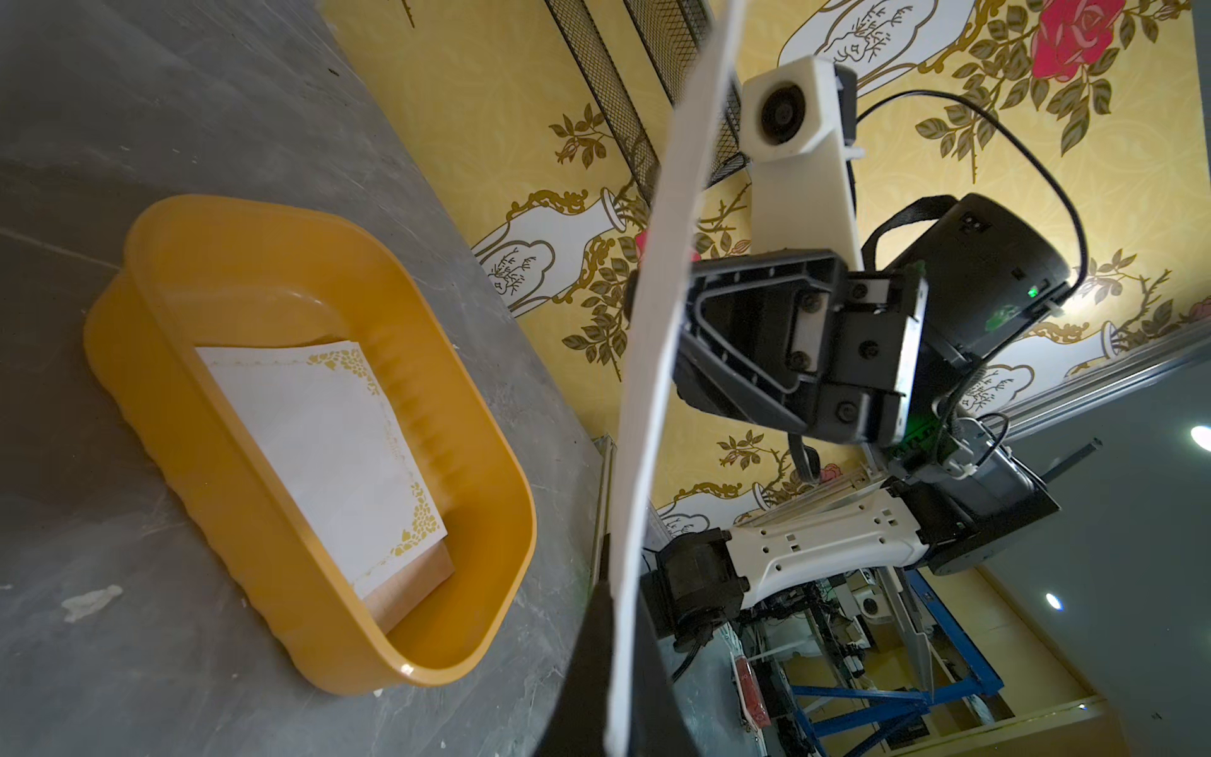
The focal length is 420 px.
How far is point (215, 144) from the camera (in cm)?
28.6
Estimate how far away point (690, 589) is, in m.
0.417
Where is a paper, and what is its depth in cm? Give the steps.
Position in the image: (304, 395)
Endpoints: (277, 349), (414, 558)
Span in pixels = √((414 − 277)² + (558 − 349)²) = 250 px
Actual span ≈ 14.4 cm
Distance from the camera = focal length × actual span ÷ span in pixels = 420 × 14.4 ÷ 250 = 24.2 cm
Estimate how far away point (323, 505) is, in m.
0.229
